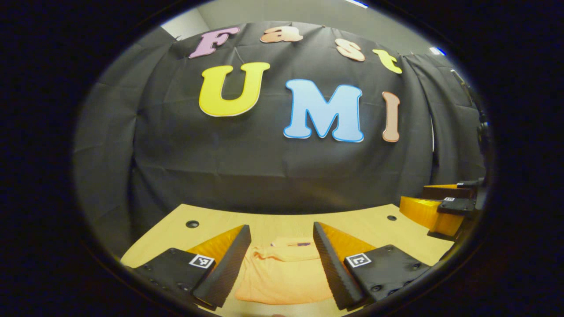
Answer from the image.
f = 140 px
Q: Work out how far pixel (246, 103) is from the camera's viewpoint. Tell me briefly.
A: Maybe 62.6 cm.
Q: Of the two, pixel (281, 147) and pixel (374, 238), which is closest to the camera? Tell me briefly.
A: Pixel (374, 238).
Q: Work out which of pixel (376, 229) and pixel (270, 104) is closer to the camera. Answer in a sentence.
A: It's pixel (376, 229).
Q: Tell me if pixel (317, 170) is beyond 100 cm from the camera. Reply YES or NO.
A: NO
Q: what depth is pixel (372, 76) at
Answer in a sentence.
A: The depth is 60.4 cm.
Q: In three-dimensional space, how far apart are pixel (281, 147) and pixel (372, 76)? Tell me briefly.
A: About 79.6 cm, straight-line.
